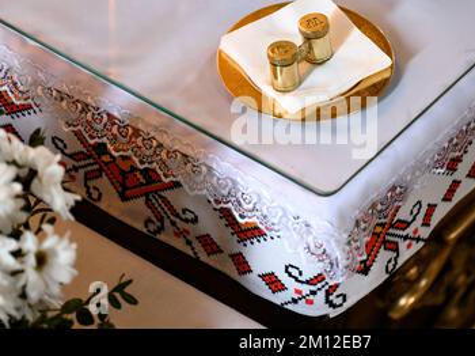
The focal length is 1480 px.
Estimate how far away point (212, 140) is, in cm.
155.6
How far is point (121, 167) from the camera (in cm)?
164.7
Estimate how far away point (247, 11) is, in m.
1.670
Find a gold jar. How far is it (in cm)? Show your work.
Location: (316, 37)
Edge pixels: (312, 12), (320, 63)
Size in pixels = √((320 - 312)² + (63 - 12)²) = 52 px
Real size ≈ 5.4 cm
Distance from the camera = focal length · real size / size in pixels = 1480 · 5.4 / 52 = 153.7 cm
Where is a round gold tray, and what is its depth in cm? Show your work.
Location: (315, 110)
Edge pixels: (221, 79), (391, 74)
Size in pixels = √((391 - 221)² + (79 - 74)²) = 170 px
Real size ≈ 18.1 cm
Distance from the camera = focal length · real size / size in pixels = 1480 · 18.1 / 170 = 157.6 cm
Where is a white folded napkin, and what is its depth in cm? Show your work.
Location: (323, 75)
Edge pixels: (220, 45), (390, 60)
Size in pixels = √((390 - 220)² + (60 - 45)²) = 171 px
Real size ≈ 18.4 cm
Distance from the camera = focal length · real size / size in pixels = 1480 · 18.4 / 171 = 159.3 cm
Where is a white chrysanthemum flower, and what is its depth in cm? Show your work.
Location: (45, 265)
Edge pixels: (42, 302), (50, 226)
Size in pixels = √((50 - 42)² + (302 - 226)²) = 76 px
Real size ≈ 6.7 cm
Distance from the camera = focal length · real size / size in pixels = 1480 · 6.7 / 76 = 130.5 cm
